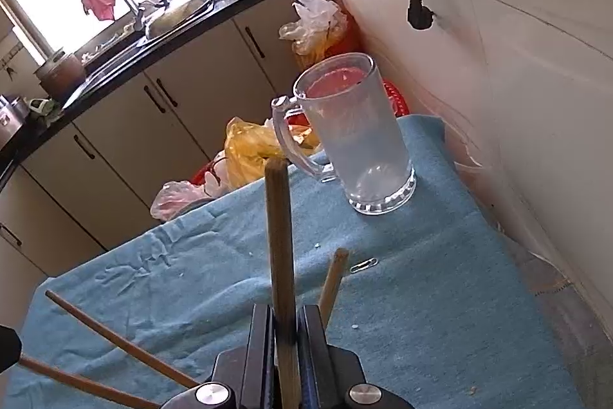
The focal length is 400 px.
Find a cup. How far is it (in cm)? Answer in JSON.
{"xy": [341, 95], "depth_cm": 31.9}
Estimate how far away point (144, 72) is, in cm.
129.8
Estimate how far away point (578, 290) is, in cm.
37.6
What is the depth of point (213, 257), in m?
0.48
